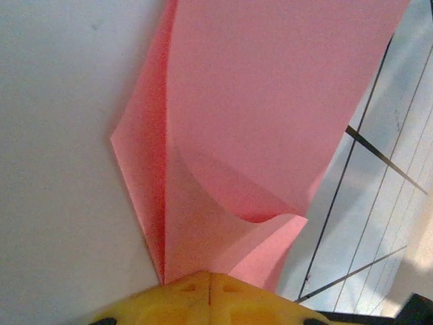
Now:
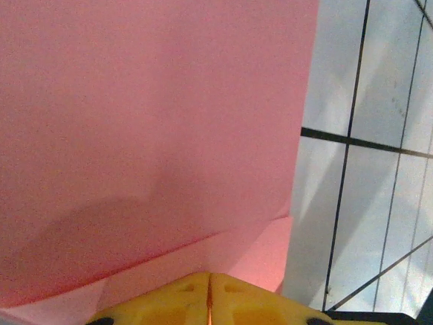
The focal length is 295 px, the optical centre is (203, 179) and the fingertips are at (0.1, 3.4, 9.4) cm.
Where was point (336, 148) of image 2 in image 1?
[346, 140]
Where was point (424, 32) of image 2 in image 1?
[431, 57]
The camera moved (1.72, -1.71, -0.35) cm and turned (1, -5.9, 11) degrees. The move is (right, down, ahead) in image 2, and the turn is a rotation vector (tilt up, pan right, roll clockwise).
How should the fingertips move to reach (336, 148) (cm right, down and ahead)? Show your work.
Same point in image 1: (346, 140)
Lens distortion: small
Corrected for the turn = (346, 140) rotated by (-1, 5.9, -11) degrees = (375, 112)
Parallax in x = 375 − 336 = 39 px
Pixels from centre = 375 − 203 = 172 px
Depth = (focal length × move right − pixels from centre × move ahead) / parallax = (295 × 1.72 − 172 × (-0.35)) / 39 = (507.4 − (-60.2)) / 39 = 567.6 / 39 = 14.6 cm
Right of the camera = (x − centre x) × depth / focal length = (336 − 203) × 14.6 / 295 = 6.6 cm
Down from the camera = (y − centre y) × depth / focal length = (148 − 179) × 14.6 / 295 = -1.5 cm
From the fingertips = (right, down, depth) − fingertips = (6.6, -1.5, 14.6) − (0.1, 3.4, 9.4) = (6.5, -4.9, 5.2) cm
If I closed now, would that point be between the fingertips? no
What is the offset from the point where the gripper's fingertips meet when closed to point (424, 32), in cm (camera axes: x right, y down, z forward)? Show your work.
Same point in image 1: (431, 57)
Lens distortion: small
Corrected for the turn = (431, 57) rotated by (-1, 5.9, -11) degrees = (451, 5)
Parallax in x = 451 − 424 = 27 px
Pixels from centre = 451 − 203 = 248 px
Depth = (focal length × move right − pixels from centre × move ahead) / parallax = (295 × 1.72 − 248 × (-0.35)) / 27 = (507.4 − (-86.8)) / 27 = 594.2 / 27 = 22.0 cm
Right of the camera ≈ 16.7 cm
Down from the camera ≈ -11.1 cm
From the fingertips = (right, down, depth) − fingertips = (16.7, -11.1, 22.0) − (0.1, 3.4, 9.4) = (16.6, -14.5, 12.6) cm
If I closed now, would that point be between the fingertips? no
